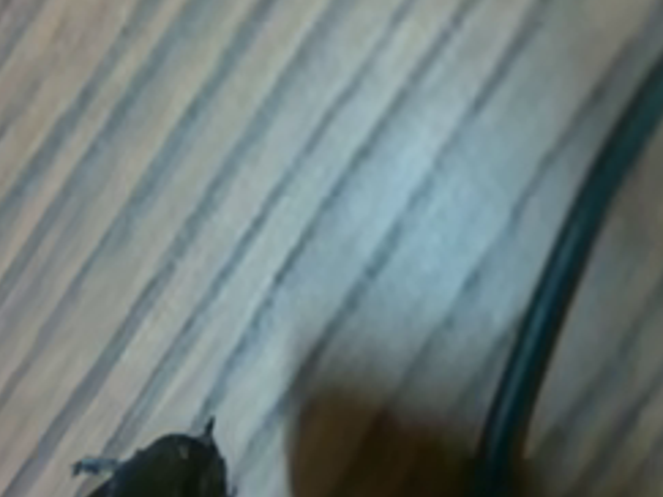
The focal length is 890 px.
Q1. Not the pixel distance, the real one: how far is the surface at (495, 184) from the surface at (173, 192) in mm? Number only.
A1. 46

Q2. Not the pixel distance, the real one: how far is the surface at (598, 391) from the surface at (446, 405) in mm? Number only.
A2. 20

Q3. Not the pixel distance, the real one: how far is the surface at (637, 105) from the surface at (334, 222) in mm? Number only.
A3. 44

Q4. Need depth of the surface at (598, 391) from the camera. I need it in mm. Number only.
A4. 113

Q5. What's the z-distance of the surface at (446, 405) from the camera in mm? Number only.
A5. 119

Q6. The surface at (637, 105) is how far from the camera in mm? Number only.
A6. 110

